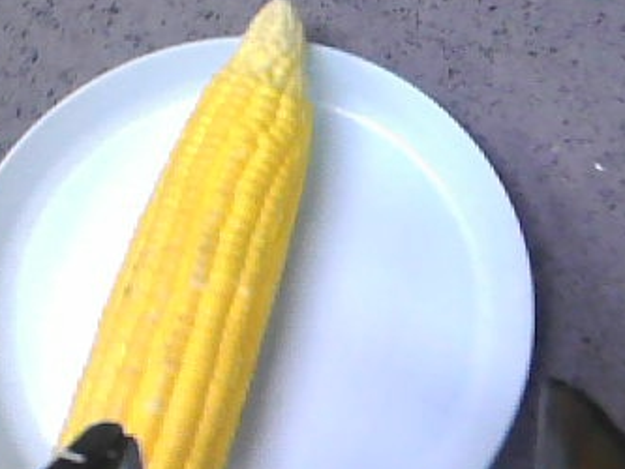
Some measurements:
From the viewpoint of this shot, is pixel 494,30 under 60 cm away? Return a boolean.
True
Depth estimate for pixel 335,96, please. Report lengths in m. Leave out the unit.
0.314
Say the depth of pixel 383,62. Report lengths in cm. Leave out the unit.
32.8
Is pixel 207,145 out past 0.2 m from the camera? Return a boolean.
True
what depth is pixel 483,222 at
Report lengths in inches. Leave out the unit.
11.7
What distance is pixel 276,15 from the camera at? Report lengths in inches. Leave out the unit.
11.4
